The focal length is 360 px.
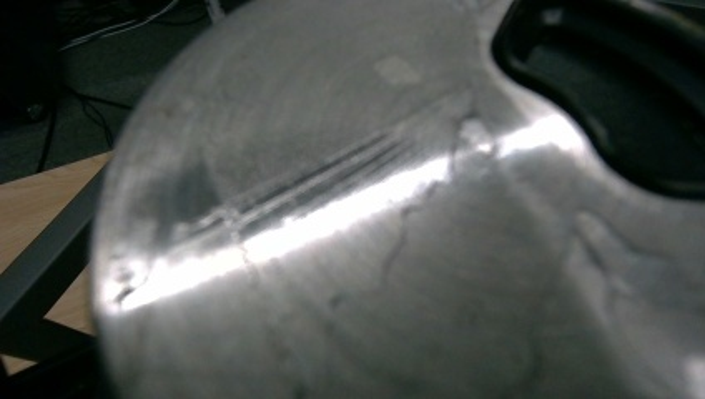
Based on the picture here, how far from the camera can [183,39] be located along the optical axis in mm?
2043

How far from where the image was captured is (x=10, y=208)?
1.020ft

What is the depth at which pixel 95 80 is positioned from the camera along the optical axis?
6.046 ft

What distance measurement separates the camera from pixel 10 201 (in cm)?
31.4

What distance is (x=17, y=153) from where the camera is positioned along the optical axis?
5.263 feet

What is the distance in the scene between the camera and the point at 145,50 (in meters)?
1.975

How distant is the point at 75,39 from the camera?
6.377ft

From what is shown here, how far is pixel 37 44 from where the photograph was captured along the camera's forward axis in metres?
1.691
